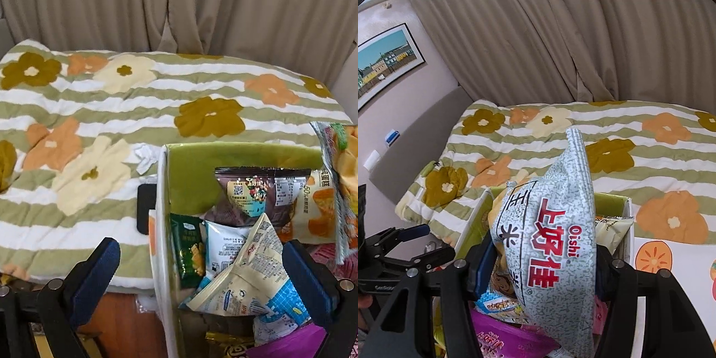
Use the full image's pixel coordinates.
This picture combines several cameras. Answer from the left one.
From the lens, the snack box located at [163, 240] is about 16.6 cm away.
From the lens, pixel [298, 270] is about 8.1 cm away.
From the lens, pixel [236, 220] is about 23.3 cm away.
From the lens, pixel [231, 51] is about 104.0 cm away.
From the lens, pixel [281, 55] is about 106.0 cm away.
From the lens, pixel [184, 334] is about 20.7 cm away.
